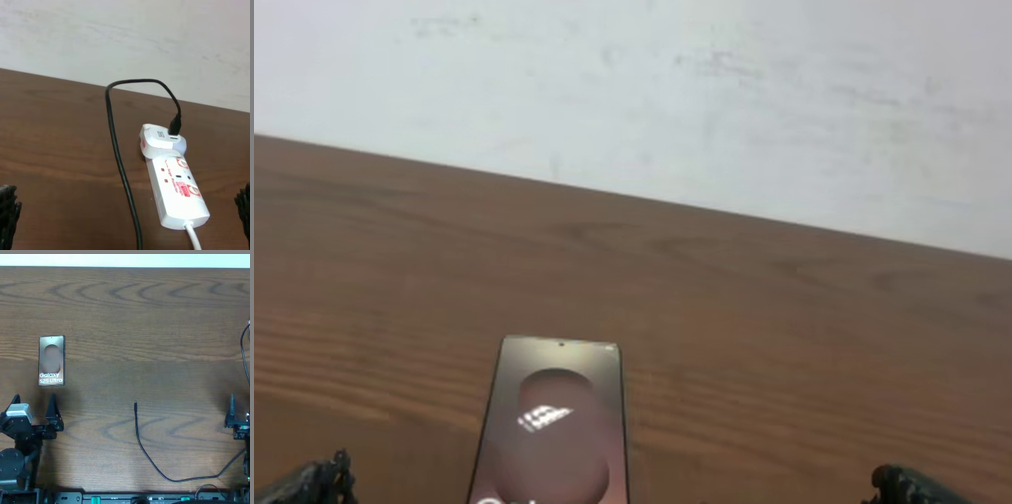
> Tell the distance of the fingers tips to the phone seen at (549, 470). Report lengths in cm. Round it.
The gap between the jaw tips and the phone seen at (549, 470) is about 21 centimetres.
